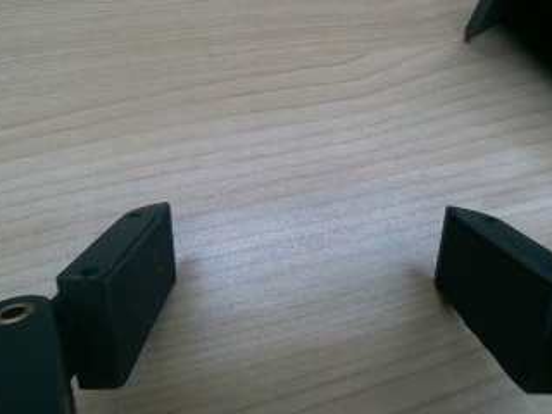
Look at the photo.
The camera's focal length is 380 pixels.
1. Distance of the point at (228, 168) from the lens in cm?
Somewhere near 12.7 cm.
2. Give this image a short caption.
Open black gripper above pale wood surface
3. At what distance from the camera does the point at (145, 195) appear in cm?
It's about 12.1 cm away.
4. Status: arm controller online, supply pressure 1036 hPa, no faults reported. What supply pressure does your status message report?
1036 hPa
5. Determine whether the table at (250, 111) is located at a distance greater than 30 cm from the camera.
No.
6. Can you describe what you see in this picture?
Two black gripper fingers are held open over a light wood-grain surface, with part of a dark object visible in the top right corner.
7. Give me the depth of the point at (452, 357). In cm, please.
It's 10.1 cm away.
